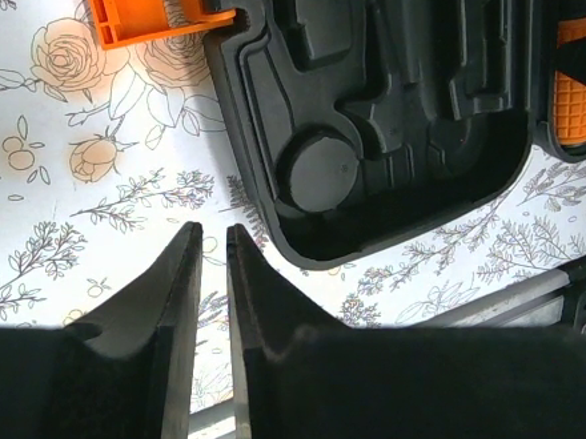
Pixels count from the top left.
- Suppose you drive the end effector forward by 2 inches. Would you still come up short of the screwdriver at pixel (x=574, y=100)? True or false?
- True.
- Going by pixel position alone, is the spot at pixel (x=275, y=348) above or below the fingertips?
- Below.
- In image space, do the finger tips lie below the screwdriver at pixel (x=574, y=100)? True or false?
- True.
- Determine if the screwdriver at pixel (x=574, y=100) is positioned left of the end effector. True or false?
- False.
